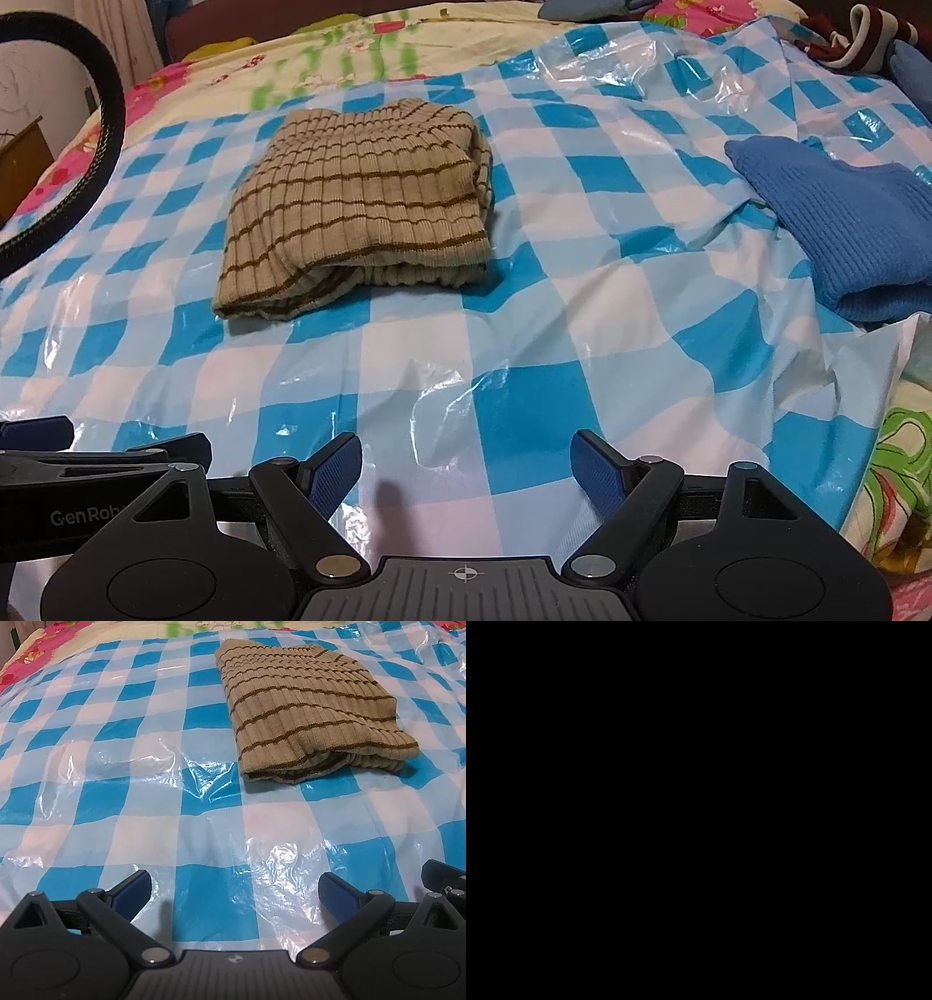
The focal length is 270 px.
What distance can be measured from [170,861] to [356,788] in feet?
0.571

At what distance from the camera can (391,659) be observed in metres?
0.415

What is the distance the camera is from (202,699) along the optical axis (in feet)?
1.106

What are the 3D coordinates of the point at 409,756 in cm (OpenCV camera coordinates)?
(17.6, -5.4, 22.7)

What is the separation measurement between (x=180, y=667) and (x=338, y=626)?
15.61 inches

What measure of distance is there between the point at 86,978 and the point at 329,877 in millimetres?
124

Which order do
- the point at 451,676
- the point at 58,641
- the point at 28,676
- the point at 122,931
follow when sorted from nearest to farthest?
the point at 122,931, the point at 451,676, the point at 28,676, the point at 58,641

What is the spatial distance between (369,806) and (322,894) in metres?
0.103

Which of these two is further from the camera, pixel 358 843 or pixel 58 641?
pixel 58 641

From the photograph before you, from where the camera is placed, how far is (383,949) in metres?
0.053

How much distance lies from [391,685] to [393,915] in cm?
39.7

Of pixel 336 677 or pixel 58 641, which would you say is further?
pixel 58 641

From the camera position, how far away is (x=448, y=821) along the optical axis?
0.188m

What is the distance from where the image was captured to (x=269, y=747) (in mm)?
236

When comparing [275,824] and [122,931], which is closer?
[122,931]

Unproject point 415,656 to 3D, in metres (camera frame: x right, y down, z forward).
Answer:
(0.405, -0.343, 0.433)

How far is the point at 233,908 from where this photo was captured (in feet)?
0.558

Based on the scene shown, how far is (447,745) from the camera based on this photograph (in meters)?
0.268

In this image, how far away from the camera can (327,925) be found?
0.156 m

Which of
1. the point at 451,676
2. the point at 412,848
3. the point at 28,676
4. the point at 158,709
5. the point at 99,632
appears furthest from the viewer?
the point at 99,632

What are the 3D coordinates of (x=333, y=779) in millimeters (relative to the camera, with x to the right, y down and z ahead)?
(94, -29, 244)

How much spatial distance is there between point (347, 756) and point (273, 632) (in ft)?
1.272

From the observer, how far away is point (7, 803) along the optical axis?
0.791ft
